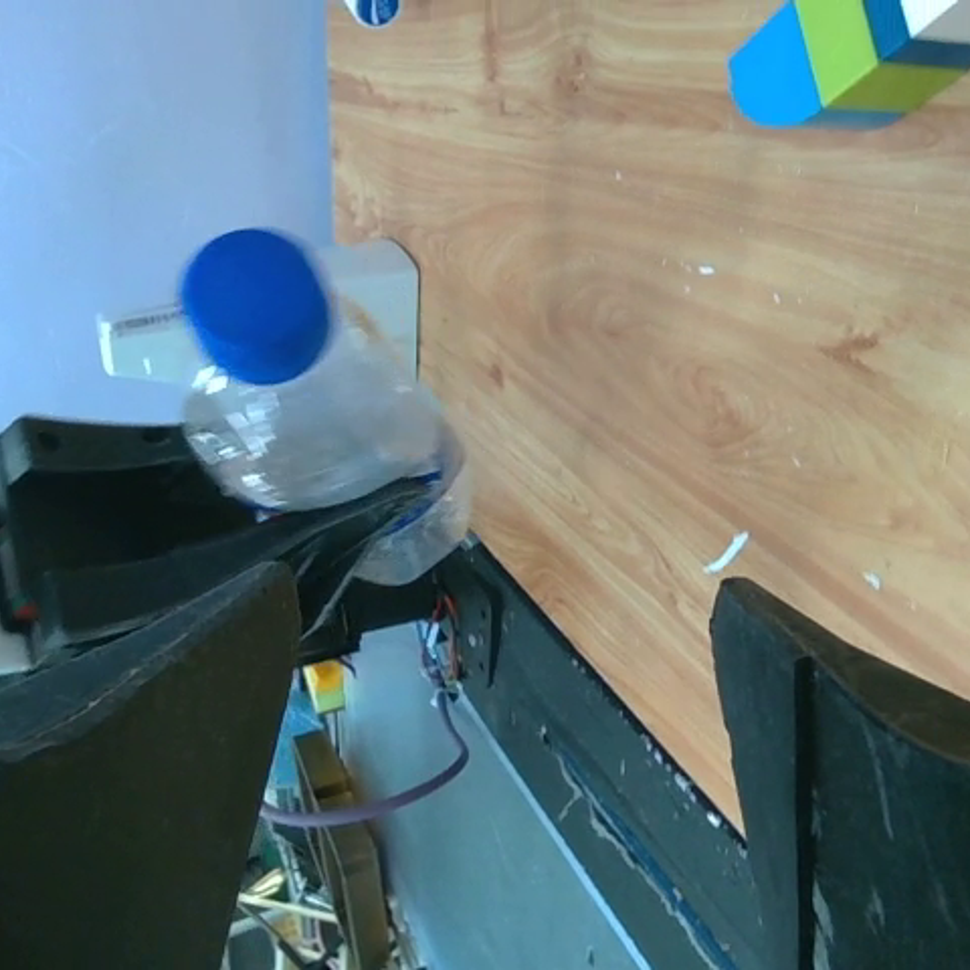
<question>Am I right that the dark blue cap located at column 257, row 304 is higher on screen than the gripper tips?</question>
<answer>yes</answer>
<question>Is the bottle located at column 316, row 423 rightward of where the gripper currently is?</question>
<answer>no</answer>
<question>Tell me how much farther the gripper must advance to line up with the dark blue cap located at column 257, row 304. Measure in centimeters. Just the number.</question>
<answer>6.0</answer>
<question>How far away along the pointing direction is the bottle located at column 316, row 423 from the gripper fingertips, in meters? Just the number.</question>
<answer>0.069</answer>
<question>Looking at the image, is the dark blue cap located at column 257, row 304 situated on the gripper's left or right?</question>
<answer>left</answer>
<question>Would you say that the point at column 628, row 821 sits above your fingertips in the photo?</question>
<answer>no</answer>
